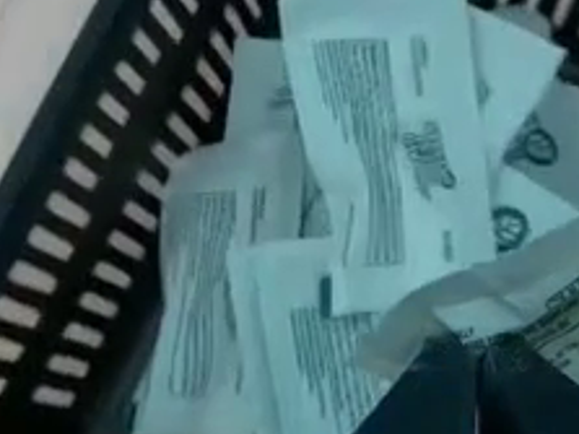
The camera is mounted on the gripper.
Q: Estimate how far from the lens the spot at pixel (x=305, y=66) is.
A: Its depth is about 153 millimetres.
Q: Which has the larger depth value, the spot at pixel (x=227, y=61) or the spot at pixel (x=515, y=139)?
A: That would be the spot at pixel (x=227, y=61).
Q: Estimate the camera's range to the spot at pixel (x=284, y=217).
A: Estimated at 164 millimetres.
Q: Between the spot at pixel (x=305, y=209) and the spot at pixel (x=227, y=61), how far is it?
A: approx 48 millimetres
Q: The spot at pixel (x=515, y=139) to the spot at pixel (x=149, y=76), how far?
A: Around 72 millimetres, point to point.
